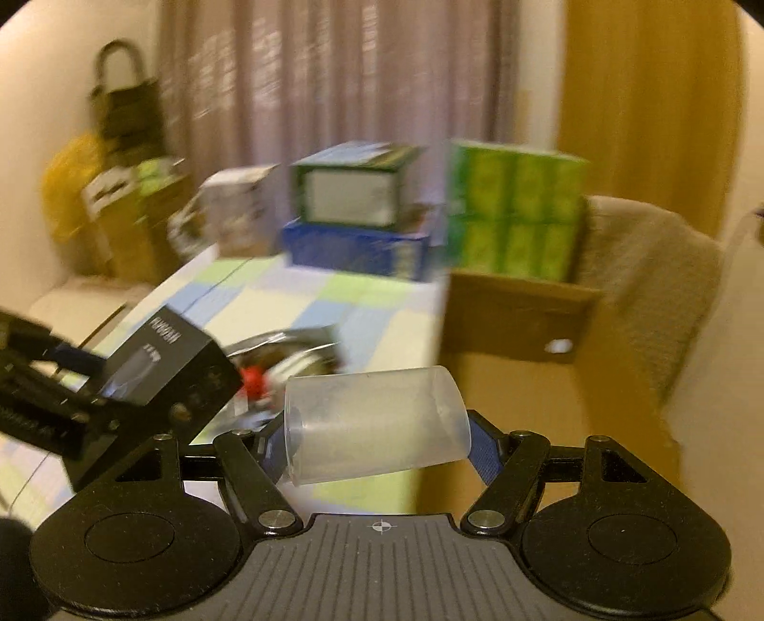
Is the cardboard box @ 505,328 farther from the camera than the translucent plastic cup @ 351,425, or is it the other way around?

cardboard box

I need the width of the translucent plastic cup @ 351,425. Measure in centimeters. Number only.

3.8

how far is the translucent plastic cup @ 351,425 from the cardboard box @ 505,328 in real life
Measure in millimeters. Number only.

393

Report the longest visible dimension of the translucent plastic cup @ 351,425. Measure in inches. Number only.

2.5

